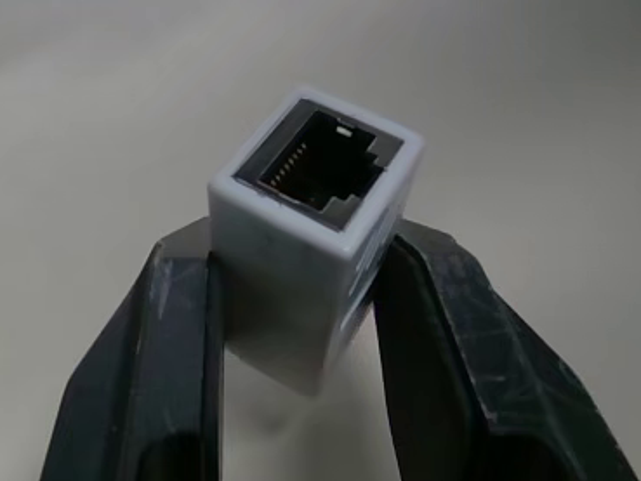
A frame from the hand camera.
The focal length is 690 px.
[request] In three-dimensional space, how far apart are the spot at (x=358, y=188) and the white coupler at (x=311, y=226)?
[reply] 0.010 m.
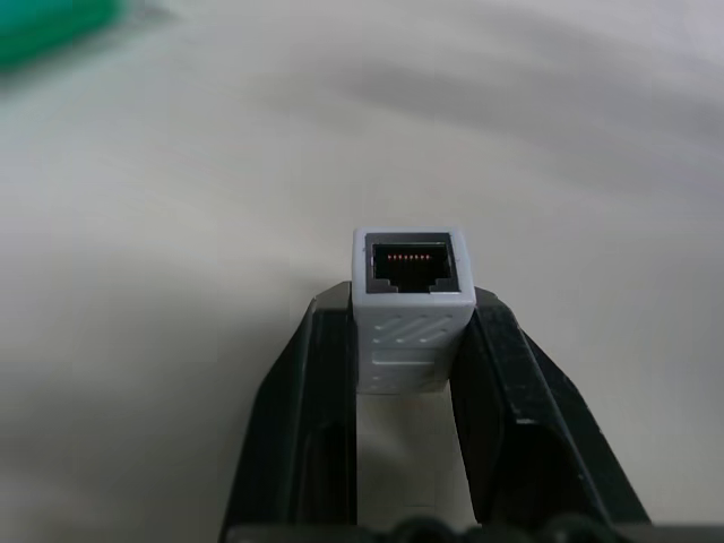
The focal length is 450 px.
[request] In three-dimensional space, how far apart are the small white coupler at (x=411, y=273) and the spot at (x=636, y=502)?
[reply] 0.048 m.
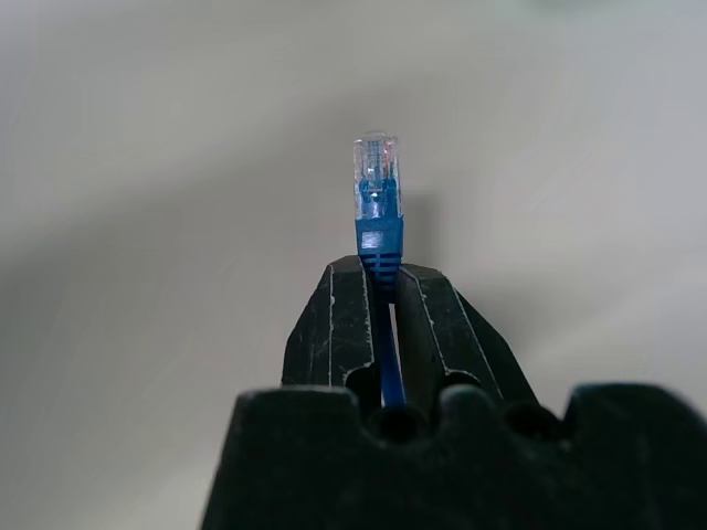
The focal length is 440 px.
[request] In three-dimensional space, how far apart are the spot at (x=294, y=357) and the spot at (x=573, y=409)?
[reply] 0.039 m.
